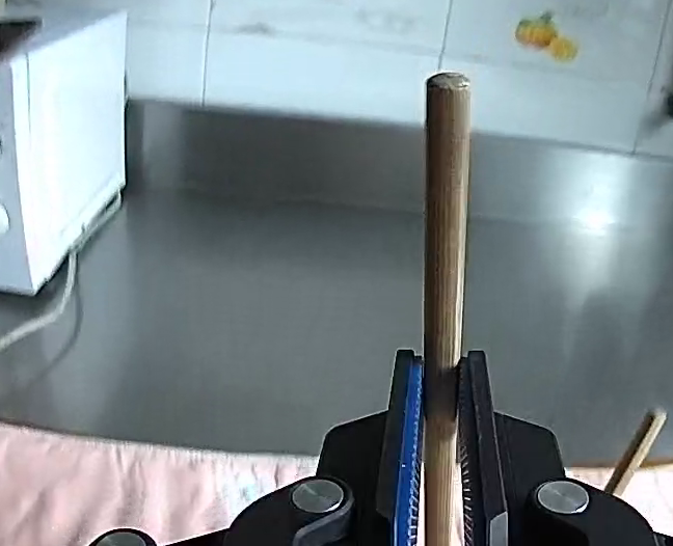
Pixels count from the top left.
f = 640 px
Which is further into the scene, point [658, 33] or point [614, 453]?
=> Point [658, 33].
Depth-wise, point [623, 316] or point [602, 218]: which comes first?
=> Point [623, 316].
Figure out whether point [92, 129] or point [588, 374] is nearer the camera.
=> Point [588, 374].
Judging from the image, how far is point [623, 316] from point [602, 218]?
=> 279 mm.
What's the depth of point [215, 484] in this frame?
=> 444 mm.
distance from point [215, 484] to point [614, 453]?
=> 334 mm.
